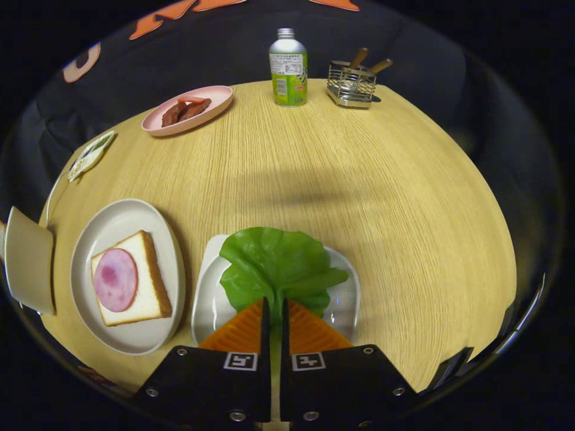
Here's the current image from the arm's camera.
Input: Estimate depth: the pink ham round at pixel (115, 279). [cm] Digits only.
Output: 13.5
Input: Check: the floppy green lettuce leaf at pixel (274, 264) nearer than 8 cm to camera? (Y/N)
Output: N
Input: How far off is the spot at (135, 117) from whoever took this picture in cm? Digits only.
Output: 37.8
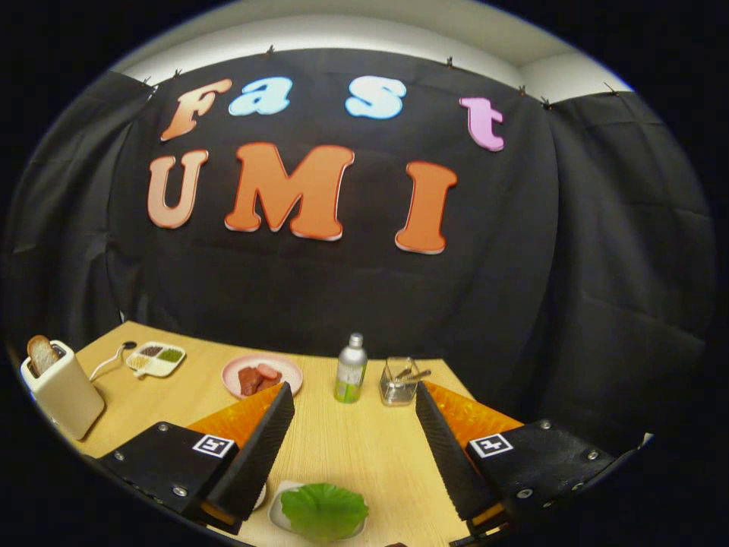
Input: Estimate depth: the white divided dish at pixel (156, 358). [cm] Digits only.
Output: 43.5
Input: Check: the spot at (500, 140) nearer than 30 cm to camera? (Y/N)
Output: N
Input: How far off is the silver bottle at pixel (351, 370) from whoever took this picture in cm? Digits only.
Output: 46.1
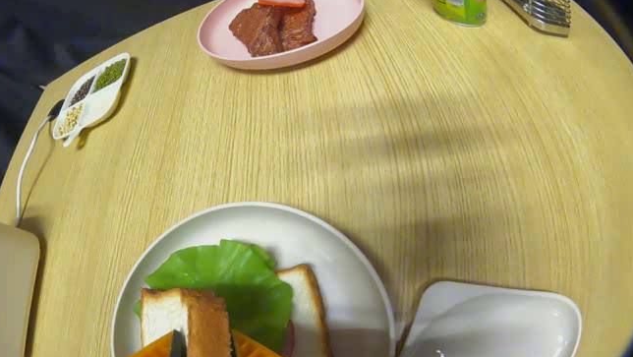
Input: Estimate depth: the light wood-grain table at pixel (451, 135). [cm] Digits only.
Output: 23.3
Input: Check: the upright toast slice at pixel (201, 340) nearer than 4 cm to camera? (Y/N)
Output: N
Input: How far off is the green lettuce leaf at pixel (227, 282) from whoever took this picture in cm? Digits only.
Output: 18.6
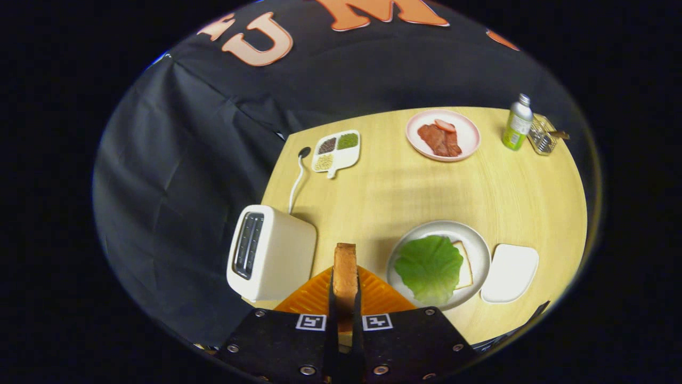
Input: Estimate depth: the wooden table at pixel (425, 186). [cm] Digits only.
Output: 36.2
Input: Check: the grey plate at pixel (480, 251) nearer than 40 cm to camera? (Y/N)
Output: Y
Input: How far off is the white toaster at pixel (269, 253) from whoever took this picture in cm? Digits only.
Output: 26.6
